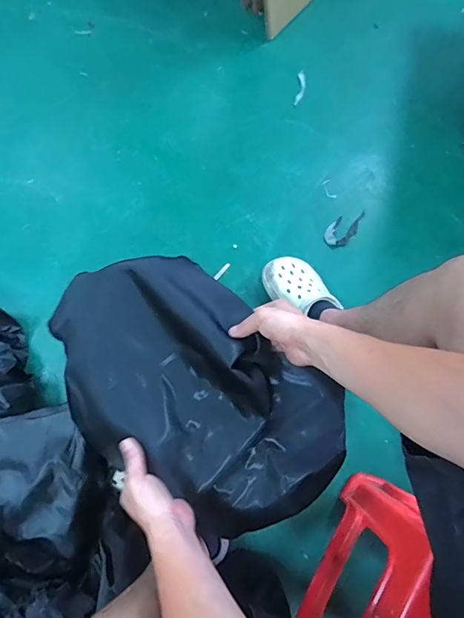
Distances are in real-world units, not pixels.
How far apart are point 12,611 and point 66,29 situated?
4.057 ft

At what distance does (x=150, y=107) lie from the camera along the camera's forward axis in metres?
1.02

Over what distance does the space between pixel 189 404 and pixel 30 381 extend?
439 mm

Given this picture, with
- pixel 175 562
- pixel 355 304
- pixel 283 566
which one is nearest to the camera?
pixel 175 562

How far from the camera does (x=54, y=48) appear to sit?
3.441 feet

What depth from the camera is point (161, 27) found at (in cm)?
106.8

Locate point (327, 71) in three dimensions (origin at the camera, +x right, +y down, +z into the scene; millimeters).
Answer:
(243, -606, 1062)

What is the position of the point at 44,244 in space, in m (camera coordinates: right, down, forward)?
(-0.419, -0.145, 0.932)

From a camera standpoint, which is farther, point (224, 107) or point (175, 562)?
point (224, 107)

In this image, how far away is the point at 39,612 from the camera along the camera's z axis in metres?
0.55

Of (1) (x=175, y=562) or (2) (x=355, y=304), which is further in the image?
(2) (x=355, y=304)

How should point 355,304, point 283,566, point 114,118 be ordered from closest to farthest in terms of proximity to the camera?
point 283,566, point 355,304, point 114,118

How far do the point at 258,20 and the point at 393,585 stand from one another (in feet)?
4.12

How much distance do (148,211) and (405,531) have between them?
0.77 m

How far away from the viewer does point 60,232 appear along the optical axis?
36.95 inches

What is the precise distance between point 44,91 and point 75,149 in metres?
0.18

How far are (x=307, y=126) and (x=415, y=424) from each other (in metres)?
0.85

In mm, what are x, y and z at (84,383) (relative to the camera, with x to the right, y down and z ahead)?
(-220, 111, 621)

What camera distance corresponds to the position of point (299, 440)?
598 millimetres

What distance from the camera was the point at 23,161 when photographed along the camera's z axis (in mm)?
988

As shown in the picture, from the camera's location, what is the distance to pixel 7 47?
105.7 centimetres

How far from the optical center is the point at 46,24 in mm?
1069
